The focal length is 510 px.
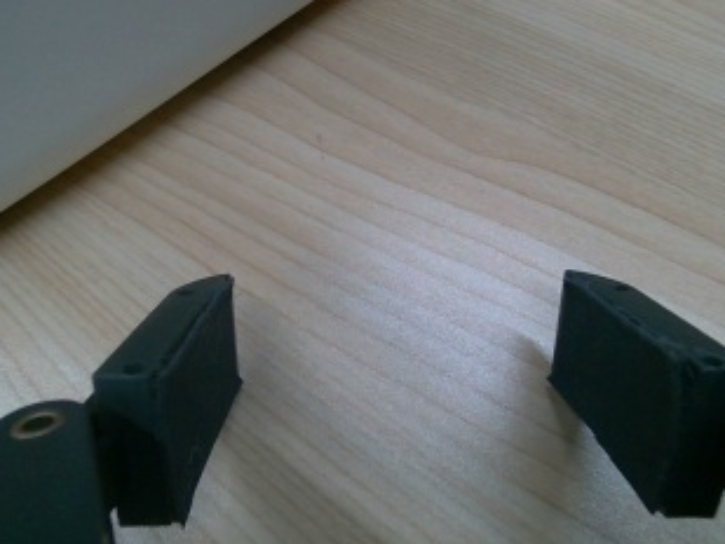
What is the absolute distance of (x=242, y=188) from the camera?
0.426 ft

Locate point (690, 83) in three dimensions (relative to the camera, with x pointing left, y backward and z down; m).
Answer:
(-0.098, -0.152, -0.056)

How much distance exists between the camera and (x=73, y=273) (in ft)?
0.383

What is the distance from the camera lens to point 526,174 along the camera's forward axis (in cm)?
13.4

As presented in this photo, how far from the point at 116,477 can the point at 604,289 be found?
76 mm

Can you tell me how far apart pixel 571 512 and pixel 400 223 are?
2.77 inches

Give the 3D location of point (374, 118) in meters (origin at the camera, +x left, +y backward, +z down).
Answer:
(-0.003, -0.143, -0.043)

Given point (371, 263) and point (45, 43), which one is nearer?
point (45, 43)

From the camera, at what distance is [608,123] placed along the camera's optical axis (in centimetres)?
14.3

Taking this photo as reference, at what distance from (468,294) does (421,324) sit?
0.013 m

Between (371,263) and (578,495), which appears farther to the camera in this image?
(371,263)

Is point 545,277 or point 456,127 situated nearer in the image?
point 545,277

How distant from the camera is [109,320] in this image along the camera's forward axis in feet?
0.364

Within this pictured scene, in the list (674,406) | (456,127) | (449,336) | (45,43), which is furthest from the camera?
(456,127)

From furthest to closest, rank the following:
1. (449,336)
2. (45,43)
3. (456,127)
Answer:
1. (456,127)
2. (449,336)
3. (45,43)

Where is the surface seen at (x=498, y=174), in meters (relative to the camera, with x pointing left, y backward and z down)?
(-0.035, -0.133, -0.025)

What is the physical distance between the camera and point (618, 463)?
7.6 centimetres

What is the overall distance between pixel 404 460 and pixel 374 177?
70 mm

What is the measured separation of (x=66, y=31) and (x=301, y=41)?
0.080 m

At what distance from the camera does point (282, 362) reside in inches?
4.21

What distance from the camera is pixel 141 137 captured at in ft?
0.453

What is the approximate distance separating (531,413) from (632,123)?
92 millimetres

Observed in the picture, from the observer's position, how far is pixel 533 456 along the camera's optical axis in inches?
3.88
